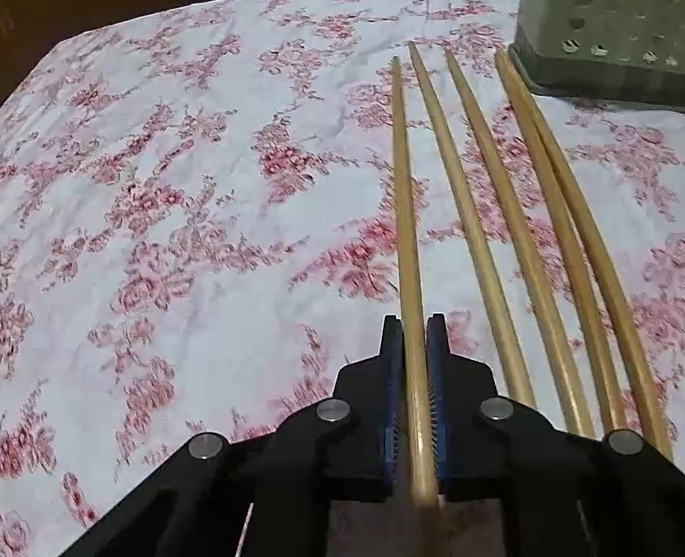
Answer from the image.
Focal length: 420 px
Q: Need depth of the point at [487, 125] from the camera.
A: around 18.4 centimeters
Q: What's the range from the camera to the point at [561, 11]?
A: around 15.2 centimeters
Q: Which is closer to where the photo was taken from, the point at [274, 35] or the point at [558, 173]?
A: the point at [558, 173]
